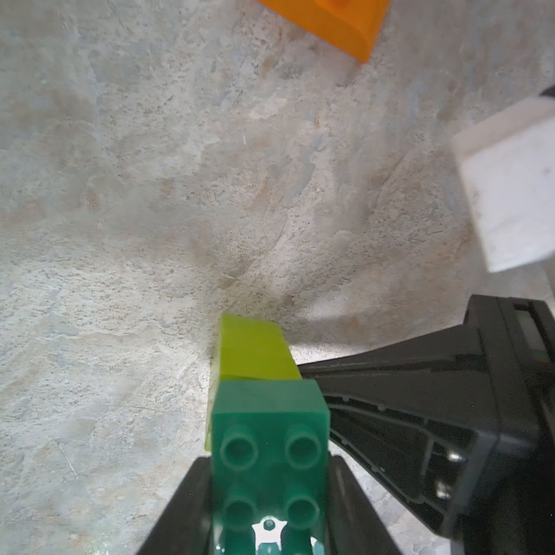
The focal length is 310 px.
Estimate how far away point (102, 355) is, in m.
0.155
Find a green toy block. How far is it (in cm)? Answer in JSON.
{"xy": [249, 484], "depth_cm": 7.8}
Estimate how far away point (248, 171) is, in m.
0.141
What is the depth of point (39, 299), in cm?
14.3
